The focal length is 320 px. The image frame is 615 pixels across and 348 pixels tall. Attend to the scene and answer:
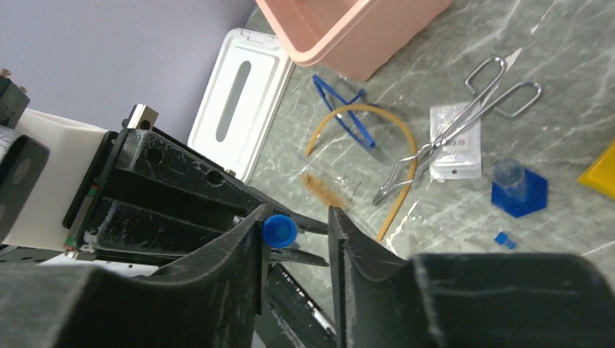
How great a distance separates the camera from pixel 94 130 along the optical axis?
14.8 centimetres

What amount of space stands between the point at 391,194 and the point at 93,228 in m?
0.36

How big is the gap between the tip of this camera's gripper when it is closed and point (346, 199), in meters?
0.33

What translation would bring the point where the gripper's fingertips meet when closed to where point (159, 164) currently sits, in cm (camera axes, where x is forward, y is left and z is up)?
(0.1, 6.8, 2.2)

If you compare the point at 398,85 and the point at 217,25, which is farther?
the point at 217,25

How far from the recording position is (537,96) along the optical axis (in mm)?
344

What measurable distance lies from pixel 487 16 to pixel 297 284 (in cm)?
45.9

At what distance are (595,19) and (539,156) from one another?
15.2 centimetres

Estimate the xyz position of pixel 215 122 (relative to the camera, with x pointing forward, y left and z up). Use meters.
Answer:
(0.652, 0.202, 0.103)

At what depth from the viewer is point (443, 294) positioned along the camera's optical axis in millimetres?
34

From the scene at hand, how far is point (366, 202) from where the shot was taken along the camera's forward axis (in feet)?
1.48

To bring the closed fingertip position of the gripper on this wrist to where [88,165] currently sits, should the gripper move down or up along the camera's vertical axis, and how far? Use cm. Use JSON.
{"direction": "up", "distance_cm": 2.2}

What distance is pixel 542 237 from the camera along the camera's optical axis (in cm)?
32.9

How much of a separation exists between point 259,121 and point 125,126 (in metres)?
0.42

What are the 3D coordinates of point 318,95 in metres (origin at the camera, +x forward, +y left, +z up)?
(0.525, -0.009, 0.129)

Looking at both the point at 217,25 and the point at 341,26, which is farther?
the point at 217,25

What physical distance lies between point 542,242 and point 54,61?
0.73 meters

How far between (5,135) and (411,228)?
1.285 feet

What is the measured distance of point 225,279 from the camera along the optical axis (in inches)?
3.11

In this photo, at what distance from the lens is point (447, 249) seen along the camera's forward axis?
0.38 meters

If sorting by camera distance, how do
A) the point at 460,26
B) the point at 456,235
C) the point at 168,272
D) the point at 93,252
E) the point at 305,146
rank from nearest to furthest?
the point at 168,272 → the point at 93,252 → the point at 456,235 → the point at 460,26 → the point at 305,146

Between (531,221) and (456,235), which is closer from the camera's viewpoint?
(531,221)

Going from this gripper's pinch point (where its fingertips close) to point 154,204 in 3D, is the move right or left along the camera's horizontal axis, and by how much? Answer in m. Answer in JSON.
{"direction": "left", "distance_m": 0.074}

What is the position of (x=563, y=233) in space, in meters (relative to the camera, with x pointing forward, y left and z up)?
(0.319, -0.257, -0.062)

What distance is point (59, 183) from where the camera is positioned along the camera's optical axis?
138mm

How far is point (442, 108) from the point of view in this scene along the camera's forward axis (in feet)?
1.32

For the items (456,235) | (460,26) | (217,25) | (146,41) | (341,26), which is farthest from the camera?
(217,25)
